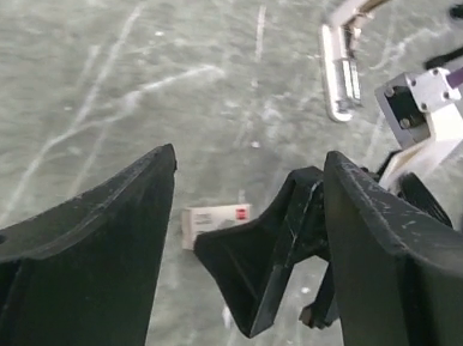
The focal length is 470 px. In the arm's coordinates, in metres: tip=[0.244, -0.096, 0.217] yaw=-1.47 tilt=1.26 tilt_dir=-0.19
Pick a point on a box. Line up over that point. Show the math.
Box: at (198, 219)
Going straight down, the gripper lands at: (42, 193)
Gap right in the image ≈ 0.115 m
Gap up in the image ≈ -0.013 m
Image right, in the arm's axes = (cos(yaw), sin(yaw)) = (cos(-1.47), sin(-1.47)) = (0.101, -0.995)
Image up, in the arm's axes = (-sin(yaw), cos(yaw)) = (0.995, 0.101)
Move = gap right * image right + gap up * image up = 0.115 * (0.101, -0.995) + (-0.013) * (0.995, 0.101) = (-0.001, -0.116) m
Target = tip + move = (0.244, -0.096) + (-0.001, -0.116) = (0.243, -0.212) m
Distance to move = sqrt((-0.001)^2 + (-0.116)^2) = 0.116 m
Lined up before the move (within 0.02 m)? 0.116 >= 0.02, so no
